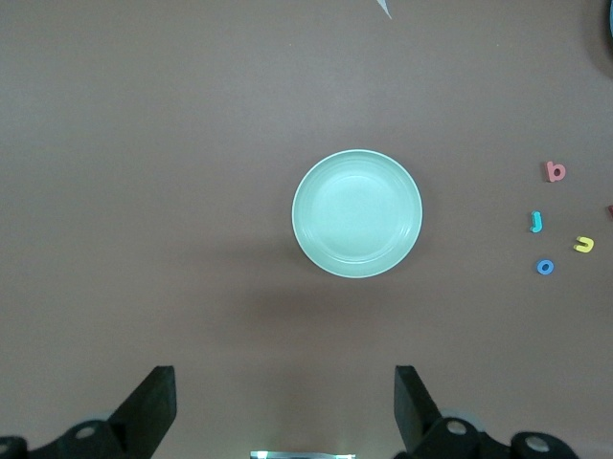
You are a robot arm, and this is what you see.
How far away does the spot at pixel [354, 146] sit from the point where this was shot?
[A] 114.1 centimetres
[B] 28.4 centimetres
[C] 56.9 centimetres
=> [C] 56.9 centimetres
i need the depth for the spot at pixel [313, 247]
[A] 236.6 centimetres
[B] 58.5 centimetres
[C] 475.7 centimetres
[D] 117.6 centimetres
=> [B] 58.5 centimetres
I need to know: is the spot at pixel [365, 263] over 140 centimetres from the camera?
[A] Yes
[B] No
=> [B] No
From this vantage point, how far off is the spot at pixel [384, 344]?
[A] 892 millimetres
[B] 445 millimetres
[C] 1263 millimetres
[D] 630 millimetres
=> [D] 630 millimetres
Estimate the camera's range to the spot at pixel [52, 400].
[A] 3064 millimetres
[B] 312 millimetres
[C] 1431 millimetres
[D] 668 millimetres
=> [D] 668 millimetres
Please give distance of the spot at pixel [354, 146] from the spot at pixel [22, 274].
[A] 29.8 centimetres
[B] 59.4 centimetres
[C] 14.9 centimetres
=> [B] 59.4 centimetres
